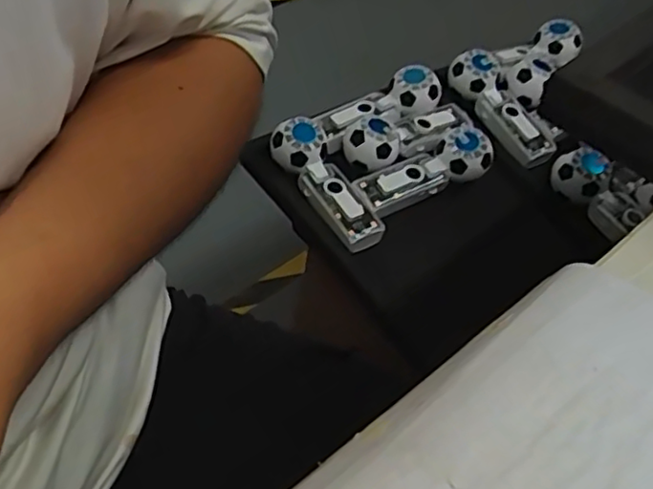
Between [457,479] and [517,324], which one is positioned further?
[517,324]

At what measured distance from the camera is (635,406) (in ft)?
0.73

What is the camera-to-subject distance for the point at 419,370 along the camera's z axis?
2.023ft

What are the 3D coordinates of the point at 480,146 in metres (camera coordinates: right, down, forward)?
(0.171, -0.110, 0.751)

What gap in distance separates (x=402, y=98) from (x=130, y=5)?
1.890ft

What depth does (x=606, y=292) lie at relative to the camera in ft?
0.86

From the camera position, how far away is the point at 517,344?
0.24 m

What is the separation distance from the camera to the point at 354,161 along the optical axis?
2.454 ft

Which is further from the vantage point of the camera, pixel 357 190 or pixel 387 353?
pixel 357 190

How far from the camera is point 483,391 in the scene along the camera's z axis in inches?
8.89

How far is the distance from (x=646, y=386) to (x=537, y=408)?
1.56 inches

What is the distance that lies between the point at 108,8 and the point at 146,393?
210mm

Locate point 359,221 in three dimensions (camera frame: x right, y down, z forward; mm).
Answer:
(35, -25, 696)

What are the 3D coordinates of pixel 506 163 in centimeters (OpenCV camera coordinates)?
(20.8, -9.4, 78.4)

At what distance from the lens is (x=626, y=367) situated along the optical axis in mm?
234

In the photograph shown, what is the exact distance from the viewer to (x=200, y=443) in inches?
22.05

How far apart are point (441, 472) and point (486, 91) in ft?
2.36

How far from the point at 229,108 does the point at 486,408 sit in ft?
0.62

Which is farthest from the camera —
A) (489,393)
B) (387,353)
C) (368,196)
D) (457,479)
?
(368,196)

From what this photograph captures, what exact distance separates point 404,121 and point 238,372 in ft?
1.26

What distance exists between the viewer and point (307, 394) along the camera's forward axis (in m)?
0.52

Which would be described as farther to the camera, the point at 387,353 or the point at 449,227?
the point at 449,227

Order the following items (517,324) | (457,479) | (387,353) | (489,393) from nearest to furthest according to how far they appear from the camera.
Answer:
(457,479)
(489,393)
(517,324)
(387,353)
